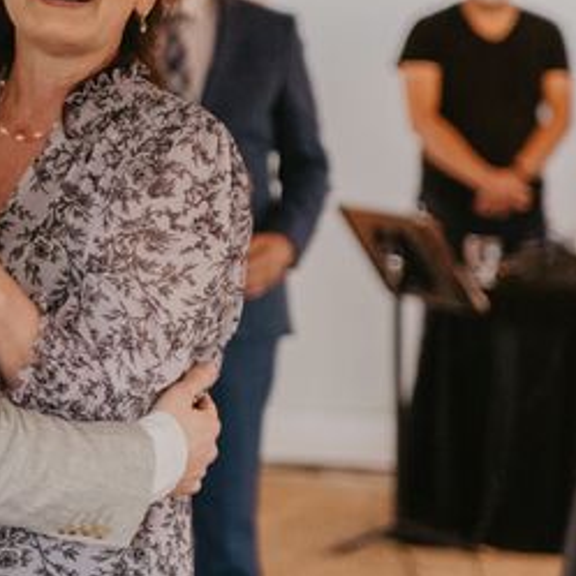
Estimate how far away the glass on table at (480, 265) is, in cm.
584.8
